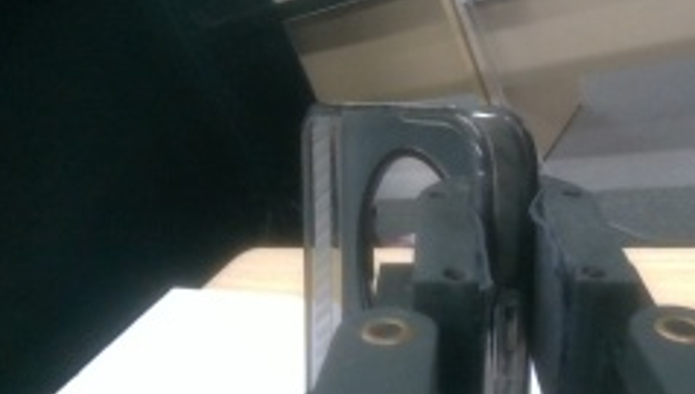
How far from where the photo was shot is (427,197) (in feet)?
0.348

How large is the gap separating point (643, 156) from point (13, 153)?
1.546 meters

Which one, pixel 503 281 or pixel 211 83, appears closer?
pixel 503 281

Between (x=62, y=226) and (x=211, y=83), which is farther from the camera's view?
(x=211, y=83)

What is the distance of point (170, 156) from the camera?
1581 mm

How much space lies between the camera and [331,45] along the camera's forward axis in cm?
198.1

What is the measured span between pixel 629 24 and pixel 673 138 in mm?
461

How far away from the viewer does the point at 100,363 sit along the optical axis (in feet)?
2.061

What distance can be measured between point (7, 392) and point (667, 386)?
1.447 metres

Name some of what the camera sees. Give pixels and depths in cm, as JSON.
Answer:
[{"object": "plate", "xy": [410, 147], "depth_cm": 12.2}]

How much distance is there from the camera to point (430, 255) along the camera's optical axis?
0.084m

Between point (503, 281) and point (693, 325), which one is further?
point (503, 281)

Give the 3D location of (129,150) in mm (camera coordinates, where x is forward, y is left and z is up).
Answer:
(1509, 479, 106)

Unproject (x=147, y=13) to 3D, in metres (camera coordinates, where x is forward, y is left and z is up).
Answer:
(1.496, 0.440, 0.414)

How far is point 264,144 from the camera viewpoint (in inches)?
63.33

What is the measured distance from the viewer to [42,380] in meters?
1.344

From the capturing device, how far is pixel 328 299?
15.4 cm

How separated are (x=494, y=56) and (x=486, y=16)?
0.119 m
